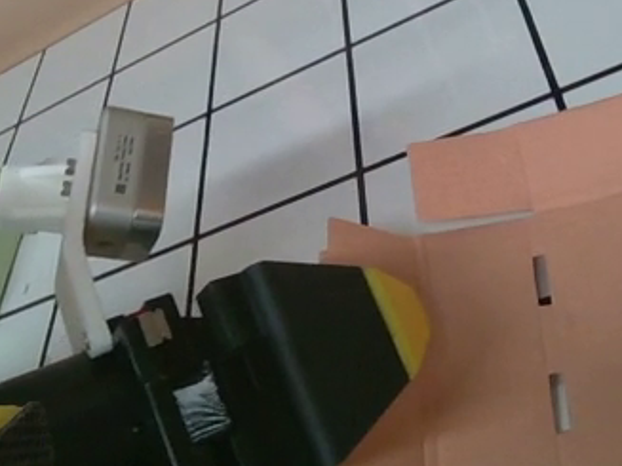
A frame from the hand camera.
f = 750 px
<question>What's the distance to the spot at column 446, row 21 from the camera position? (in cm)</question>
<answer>39.9cm</answer>
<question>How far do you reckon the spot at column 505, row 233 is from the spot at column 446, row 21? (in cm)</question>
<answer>15.4cm</answer>
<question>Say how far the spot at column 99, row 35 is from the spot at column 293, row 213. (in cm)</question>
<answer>33.6cm</answer>
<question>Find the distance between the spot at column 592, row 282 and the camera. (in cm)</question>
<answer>27.2cm</answer>
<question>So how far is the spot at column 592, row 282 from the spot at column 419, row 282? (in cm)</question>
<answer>6.6cm</answer>
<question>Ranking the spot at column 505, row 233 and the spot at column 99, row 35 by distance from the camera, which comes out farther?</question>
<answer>The spot at column 99, row 35</answer>
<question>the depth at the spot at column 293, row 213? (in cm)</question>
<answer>37.9cm</answer>
